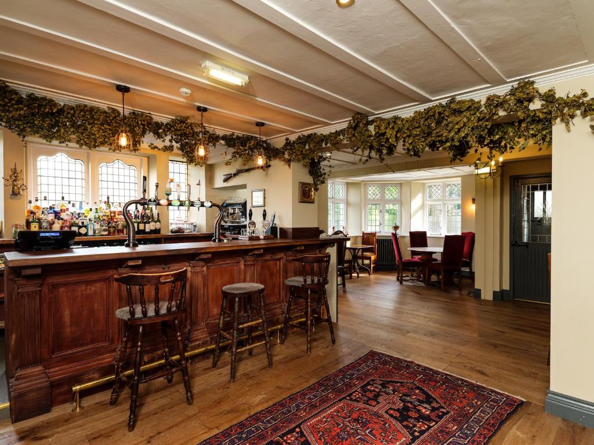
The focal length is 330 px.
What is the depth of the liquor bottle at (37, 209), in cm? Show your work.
Edges: (37, 197), (37, 218)
True size ≈ 31.7 cm
Size in pixels = 218 - 197 = 21 px
Distance = focal length × true size / size in pixels = 330 × 31.7 / 21 = 498.1 cm
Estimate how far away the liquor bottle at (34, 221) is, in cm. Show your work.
Edges: (33, 210), (33, 230)
True size ≈ 28.6 cm
Size in pixels = 230 - 210 = 20 px
Distance = focal length × true size / size in pixels = 330 × 28.6 / 20 = 471.9 cm
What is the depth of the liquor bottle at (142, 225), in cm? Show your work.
Edges: (141, 214), (141, 234)
True size ≈ 35.3 cm
Size in pixels = 234 - 214 = 20 px
Distance = focal length × true size / size in pixels = 330 × 35.3 / 20 = 582.4 cm
